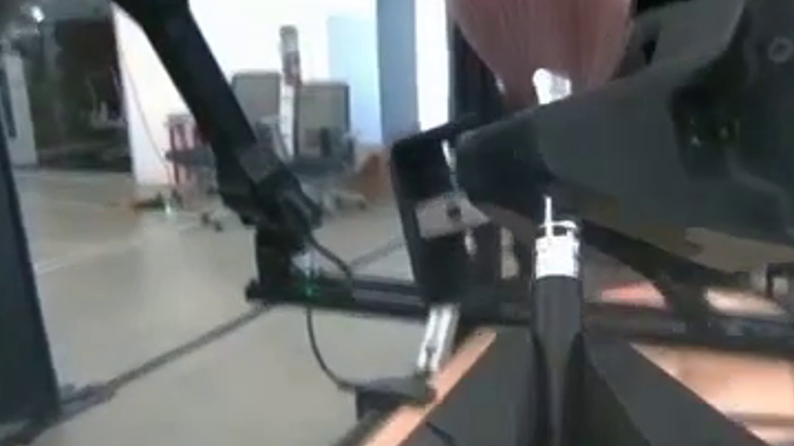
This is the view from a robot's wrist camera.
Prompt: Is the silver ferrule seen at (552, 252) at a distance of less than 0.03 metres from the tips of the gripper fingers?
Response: Yes.

